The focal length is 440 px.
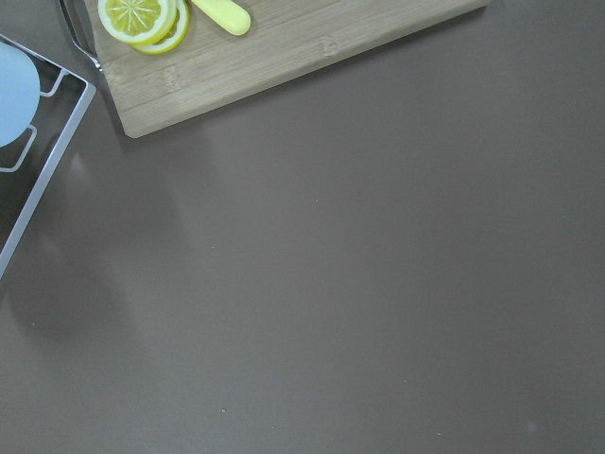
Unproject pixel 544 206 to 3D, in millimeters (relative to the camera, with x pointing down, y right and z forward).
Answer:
(-19, 204, 371)

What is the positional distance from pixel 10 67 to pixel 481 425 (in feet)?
1.470

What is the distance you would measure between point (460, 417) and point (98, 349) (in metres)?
0.321

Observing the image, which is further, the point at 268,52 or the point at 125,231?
the point at 125,231

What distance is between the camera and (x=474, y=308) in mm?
375

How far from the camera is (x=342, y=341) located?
1.246 ft

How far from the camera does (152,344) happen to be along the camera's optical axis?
1.267ft

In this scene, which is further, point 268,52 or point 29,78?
point 268,52

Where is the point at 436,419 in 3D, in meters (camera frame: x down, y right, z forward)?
(0.163, 0.114, 0.378)

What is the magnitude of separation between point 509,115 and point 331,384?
0.902 feet

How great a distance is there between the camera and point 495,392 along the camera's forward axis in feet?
1.231

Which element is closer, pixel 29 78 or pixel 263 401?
pixel 29 78

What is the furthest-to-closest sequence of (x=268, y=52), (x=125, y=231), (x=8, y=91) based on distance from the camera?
(x=125, y=231) → (x=268, y=52) → (x=8, y=91)

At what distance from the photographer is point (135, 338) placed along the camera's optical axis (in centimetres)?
38.7

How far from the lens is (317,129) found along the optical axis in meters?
0.378

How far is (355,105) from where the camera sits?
0.376 m

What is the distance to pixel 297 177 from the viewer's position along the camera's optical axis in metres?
0.379

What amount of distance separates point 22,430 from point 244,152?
31.9 cm

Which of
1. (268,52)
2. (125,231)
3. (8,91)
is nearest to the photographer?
(8,91)

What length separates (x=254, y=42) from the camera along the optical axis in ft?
1.188

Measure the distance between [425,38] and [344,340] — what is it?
0.267m

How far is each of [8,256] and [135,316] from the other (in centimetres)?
12.5

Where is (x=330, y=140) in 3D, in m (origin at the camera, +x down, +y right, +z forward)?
(-0.077, 0.024, 0.378)
